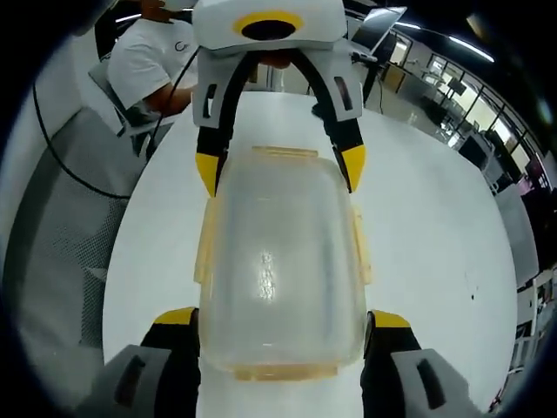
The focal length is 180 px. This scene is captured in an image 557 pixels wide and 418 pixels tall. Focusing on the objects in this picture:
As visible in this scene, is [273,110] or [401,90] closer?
[273,110]

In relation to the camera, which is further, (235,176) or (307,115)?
(307,115)

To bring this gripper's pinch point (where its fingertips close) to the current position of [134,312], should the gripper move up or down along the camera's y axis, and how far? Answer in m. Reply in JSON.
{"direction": "down", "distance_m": 0.048}

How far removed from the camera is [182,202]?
213 millimetres

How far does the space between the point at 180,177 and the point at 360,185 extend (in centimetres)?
26.5

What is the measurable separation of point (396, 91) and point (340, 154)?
4.876 m

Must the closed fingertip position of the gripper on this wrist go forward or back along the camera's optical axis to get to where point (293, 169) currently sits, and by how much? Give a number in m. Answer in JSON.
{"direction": "forward", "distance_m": 0.062}

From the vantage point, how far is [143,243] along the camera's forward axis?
182mm

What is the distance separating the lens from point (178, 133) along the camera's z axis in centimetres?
28.1

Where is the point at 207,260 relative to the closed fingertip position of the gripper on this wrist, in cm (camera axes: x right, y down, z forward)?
(-7.1, -2.3, 1.5)

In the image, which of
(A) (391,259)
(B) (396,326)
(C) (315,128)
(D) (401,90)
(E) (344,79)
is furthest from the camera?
(D) (401,90)

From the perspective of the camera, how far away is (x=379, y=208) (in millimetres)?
237

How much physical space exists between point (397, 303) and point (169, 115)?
30.70 inches

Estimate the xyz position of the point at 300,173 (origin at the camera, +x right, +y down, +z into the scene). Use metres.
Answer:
(0.022, -0.051, 0.189)

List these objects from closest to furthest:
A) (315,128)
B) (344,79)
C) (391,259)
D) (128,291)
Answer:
1. (344,79)
2. (128,291)
3. (391,259)
4. (315,128)

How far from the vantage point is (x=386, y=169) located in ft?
0.922

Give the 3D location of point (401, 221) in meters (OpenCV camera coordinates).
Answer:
(0.182, -0.001, 0.230)

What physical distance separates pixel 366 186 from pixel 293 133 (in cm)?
15.4

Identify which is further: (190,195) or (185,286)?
(190,195)

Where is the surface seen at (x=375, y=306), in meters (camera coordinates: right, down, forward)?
(0.109, 0.096, 0.172)

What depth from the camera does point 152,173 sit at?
0.232m

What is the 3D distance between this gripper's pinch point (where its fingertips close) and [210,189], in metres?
0.115

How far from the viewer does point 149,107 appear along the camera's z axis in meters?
0.436

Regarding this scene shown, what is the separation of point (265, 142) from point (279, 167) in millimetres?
115

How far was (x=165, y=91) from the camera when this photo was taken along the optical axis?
1.354 feet

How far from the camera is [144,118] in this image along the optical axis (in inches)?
18.44

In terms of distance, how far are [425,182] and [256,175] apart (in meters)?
0.341
